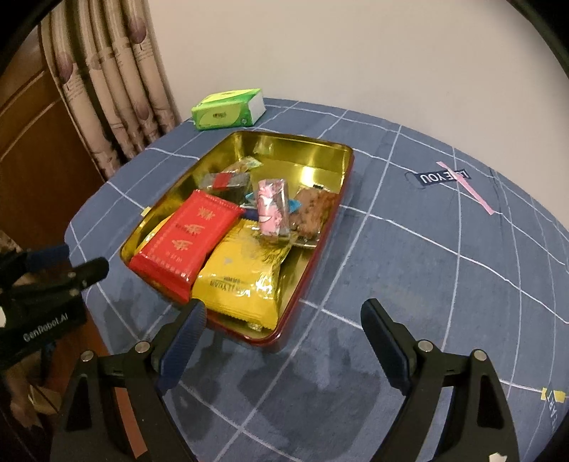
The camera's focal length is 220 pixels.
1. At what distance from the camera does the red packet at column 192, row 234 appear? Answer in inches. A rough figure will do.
7
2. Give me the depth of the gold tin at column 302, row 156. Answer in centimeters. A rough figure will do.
29
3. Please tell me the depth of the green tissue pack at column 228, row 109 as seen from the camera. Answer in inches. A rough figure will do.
15
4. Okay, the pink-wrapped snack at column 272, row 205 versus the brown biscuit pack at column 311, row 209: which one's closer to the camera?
pink-wrapped snack
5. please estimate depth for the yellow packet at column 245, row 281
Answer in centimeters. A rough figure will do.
16
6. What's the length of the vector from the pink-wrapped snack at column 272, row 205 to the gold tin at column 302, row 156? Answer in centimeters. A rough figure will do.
15
